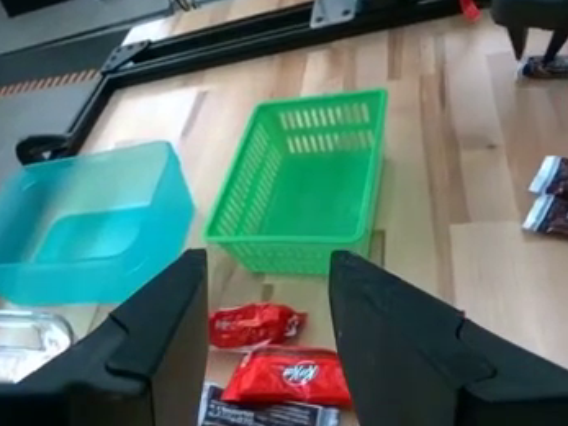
In camera coordinates, the green basket located at (303, 184) has a depth of 45cm.
Distance from the claw tips to the teal bin located at (89, 215) is estimated at 45cm.
With the gripper as reference, the green basket located at (303, 184) sits to the right.
